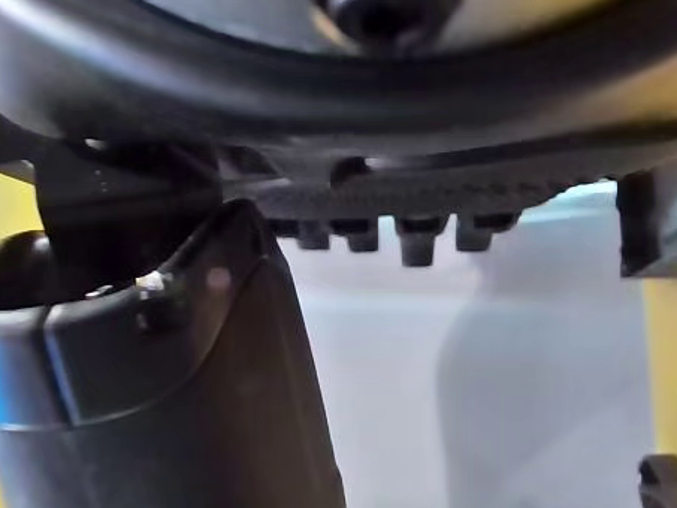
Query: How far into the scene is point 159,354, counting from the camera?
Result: Around 5.9 centimetres
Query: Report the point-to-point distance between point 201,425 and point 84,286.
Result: Around 2.8 centimetres
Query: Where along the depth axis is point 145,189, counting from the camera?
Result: Around 6.6 centimetres
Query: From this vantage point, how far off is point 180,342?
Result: Around 6.0 centimetres
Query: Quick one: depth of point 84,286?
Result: Around 6.8 centimetres
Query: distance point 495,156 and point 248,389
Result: Around 5.0 centimetres
